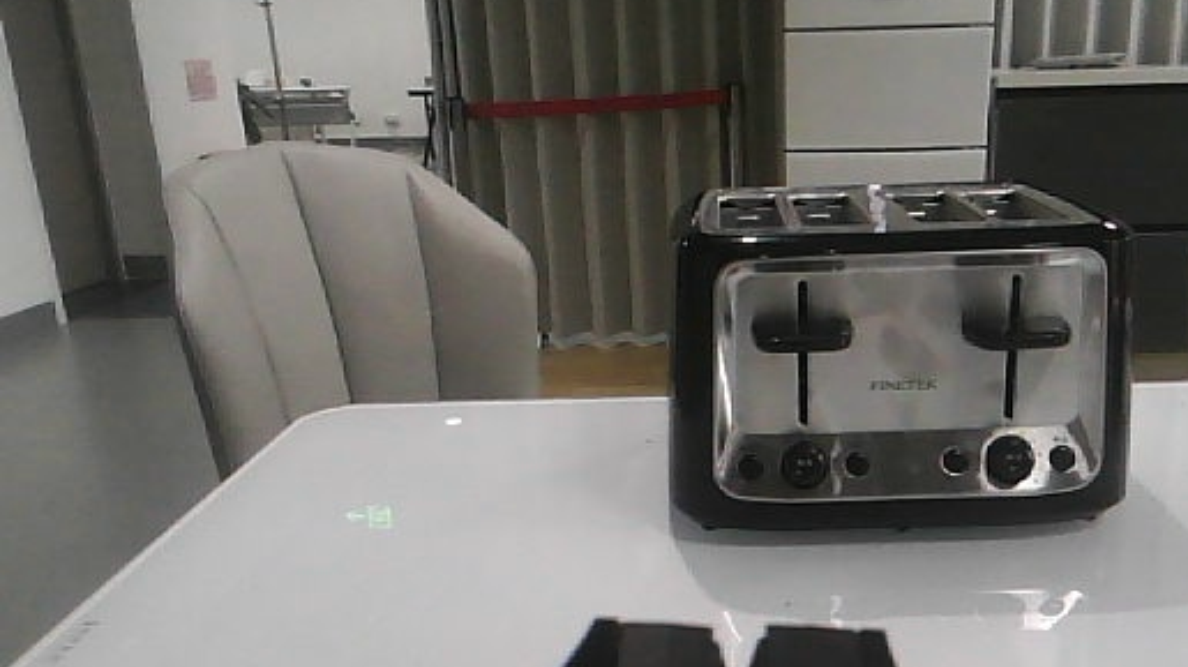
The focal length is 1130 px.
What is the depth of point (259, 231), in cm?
144.5
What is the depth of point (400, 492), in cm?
74.3
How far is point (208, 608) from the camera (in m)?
0.59
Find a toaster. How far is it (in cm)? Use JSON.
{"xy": [900, 356], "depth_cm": 62.1}
